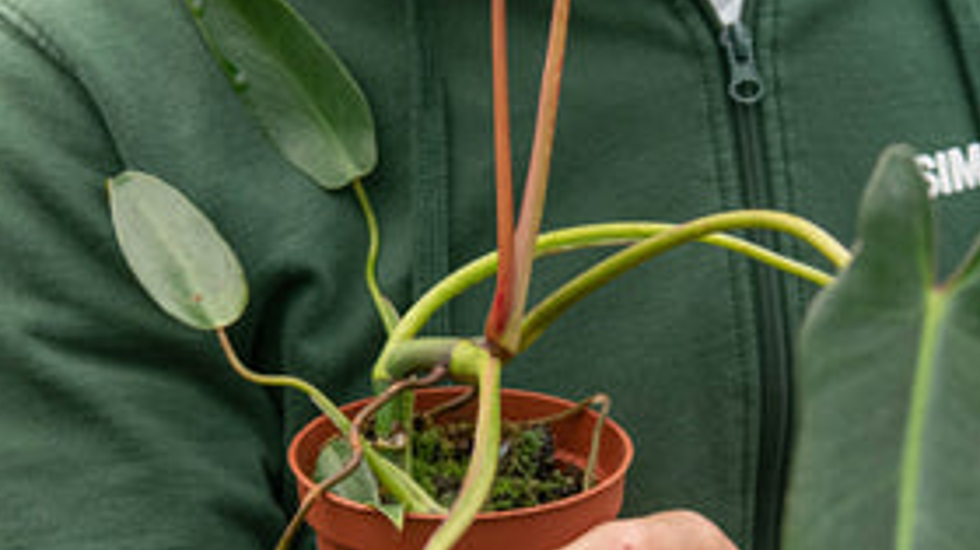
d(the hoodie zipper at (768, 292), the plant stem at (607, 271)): 17 cm
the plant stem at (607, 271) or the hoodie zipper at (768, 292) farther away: the hoodie zipper
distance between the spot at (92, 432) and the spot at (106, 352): 3 cm
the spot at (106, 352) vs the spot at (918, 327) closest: the spot at (918, 327)
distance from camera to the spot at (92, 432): 90 cm
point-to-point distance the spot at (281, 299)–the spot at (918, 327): 32 cm
